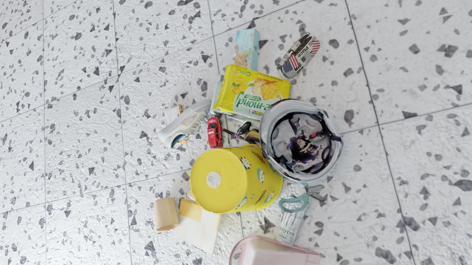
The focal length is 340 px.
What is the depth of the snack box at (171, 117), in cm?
133.6
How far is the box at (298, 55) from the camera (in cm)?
114.4
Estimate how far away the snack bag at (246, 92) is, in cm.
113.2
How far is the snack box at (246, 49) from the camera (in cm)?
123.4
